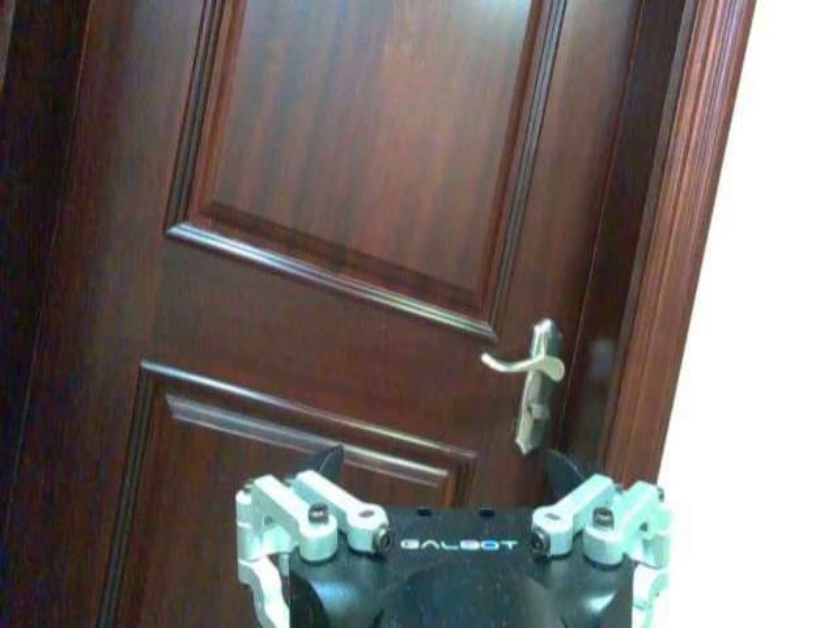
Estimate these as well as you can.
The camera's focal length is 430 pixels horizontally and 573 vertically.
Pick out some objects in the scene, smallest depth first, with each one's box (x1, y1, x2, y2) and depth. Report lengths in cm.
1. brown wooden door: [10, 0, 641, 627], 54.7 cm
2. silver door handle: [481, 319, 565, 455], 57.2 cm

